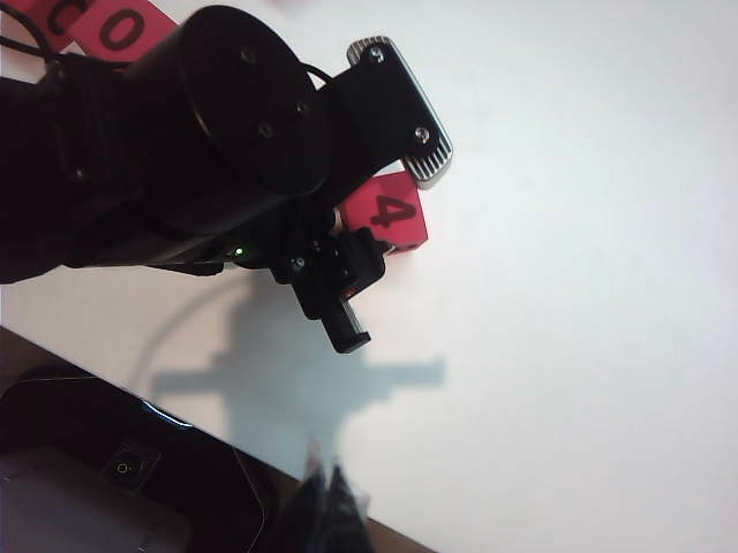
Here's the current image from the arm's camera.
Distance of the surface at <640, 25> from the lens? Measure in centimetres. approximately 45.2 centimetres
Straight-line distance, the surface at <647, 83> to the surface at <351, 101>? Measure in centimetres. approximately 33.3 centimetres
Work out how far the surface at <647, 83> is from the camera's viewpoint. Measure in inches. approximately 17.6 inches
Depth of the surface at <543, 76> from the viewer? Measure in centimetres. approximately 43.5 centimetres
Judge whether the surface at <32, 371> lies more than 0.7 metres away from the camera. yes
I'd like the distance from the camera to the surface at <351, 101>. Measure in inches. approximately 9.3 inches
